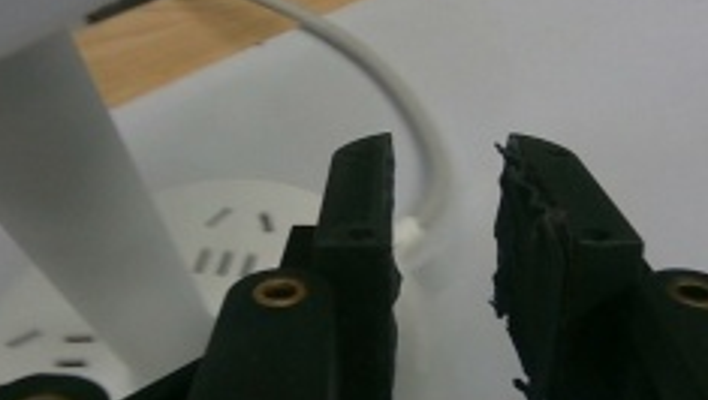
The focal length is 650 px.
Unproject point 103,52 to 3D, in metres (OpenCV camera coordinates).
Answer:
(-0.123, -0.073, 0.323)

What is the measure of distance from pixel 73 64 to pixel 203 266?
0.290ft

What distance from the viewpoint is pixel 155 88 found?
0.298 m

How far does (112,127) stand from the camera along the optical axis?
0.342 feet

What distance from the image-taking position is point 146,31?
1.084ft

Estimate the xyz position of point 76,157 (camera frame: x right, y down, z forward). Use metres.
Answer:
(-0.040, -0.006, 0.097)

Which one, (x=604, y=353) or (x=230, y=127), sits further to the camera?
(x=230, y=127)

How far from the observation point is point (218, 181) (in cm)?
19.2

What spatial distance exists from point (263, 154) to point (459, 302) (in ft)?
0.299

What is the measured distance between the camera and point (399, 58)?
0.266 meters

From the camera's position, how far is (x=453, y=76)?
0.255m

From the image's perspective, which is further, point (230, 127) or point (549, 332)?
point (230, 127)

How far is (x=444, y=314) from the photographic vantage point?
0.189 m

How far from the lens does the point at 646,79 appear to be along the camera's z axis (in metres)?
0.244

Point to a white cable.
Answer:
(393, 85)

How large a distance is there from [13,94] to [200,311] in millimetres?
62

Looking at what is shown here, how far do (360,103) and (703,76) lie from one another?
13.3 cm

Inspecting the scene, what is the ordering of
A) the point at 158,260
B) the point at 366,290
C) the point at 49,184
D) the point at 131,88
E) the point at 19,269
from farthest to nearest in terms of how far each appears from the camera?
the point at 131,88 → the point at 19,269 → the point at 158,260 → the point at 49,184 → the point at 366,290
